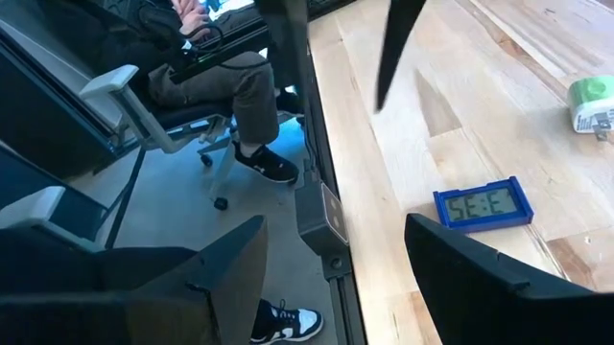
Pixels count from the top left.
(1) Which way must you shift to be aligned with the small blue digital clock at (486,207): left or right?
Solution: right
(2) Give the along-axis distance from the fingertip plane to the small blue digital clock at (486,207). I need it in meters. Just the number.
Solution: 0.115
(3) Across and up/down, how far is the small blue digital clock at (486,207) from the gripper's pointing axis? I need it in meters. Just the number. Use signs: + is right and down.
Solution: [0.121, 0.052]
